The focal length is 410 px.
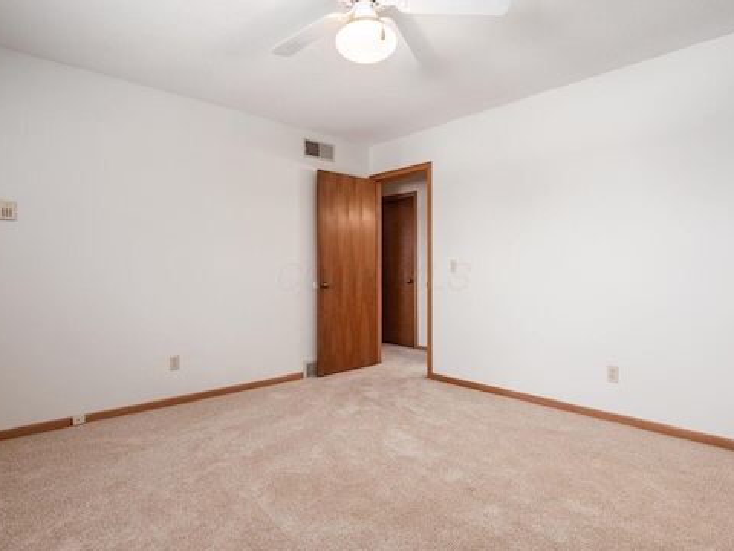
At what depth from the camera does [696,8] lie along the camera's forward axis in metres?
2.14

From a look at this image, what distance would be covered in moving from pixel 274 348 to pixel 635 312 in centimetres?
300

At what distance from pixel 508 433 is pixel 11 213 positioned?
3.50m

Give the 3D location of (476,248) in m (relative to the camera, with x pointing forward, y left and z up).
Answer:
(3.69, -1.01, 0.24)

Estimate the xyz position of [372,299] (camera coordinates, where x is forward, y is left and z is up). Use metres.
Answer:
(4.49, -0.07, -0.26)

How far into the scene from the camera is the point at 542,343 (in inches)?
127

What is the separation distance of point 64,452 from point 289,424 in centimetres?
130

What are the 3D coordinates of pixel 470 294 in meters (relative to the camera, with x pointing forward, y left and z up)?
(3.75, -0.97, -0.18)

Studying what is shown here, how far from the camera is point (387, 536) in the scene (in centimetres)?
162

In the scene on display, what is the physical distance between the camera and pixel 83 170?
2.89 meters

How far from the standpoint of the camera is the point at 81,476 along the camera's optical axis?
2.12m

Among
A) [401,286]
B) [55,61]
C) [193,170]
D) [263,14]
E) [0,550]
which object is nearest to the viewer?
[0,550]

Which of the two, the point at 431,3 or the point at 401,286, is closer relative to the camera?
the point at 431,3

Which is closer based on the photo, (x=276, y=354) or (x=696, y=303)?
(x=696, y=303)

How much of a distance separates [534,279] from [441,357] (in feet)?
4.00

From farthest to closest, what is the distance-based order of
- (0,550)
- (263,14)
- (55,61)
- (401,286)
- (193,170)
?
(401,286) → (193,170) → (55,61) → (263,14) → (0,550)

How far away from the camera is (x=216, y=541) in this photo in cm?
161

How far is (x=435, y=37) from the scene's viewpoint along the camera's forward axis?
2.41 metres

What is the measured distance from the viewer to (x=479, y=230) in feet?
12.0

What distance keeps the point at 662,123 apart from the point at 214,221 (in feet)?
11.2

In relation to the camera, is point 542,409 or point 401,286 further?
point 401,286

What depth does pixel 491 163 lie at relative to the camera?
356 centimetres

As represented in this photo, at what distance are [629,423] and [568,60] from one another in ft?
8.21
